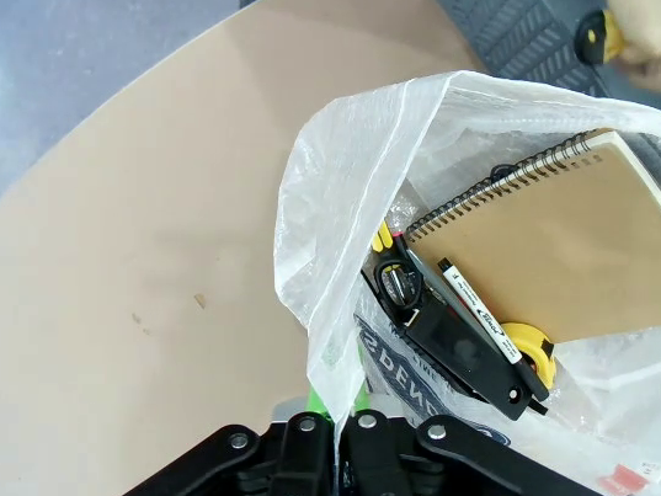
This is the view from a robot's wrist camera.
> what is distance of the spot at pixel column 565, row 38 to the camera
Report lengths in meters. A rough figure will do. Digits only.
0.24
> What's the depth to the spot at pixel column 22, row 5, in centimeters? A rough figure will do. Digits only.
120
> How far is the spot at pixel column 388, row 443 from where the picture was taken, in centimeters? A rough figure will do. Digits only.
10
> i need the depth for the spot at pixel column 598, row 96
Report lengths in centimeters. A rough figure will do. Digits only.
25
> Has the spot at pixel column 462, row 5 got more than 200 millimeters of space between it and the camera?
Yes.
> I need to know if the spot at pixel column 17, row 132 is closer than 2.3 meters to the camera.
Yes.
